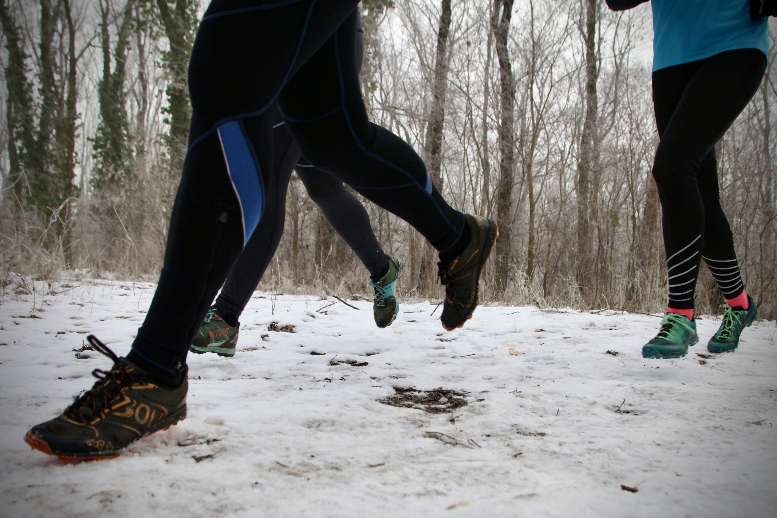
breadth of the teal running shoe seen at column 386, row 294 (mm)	103
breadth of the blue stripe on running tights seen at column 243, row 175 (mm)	49
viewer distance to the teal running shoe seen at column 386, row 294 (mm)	1773
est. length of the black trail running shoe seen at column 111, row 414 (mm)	267
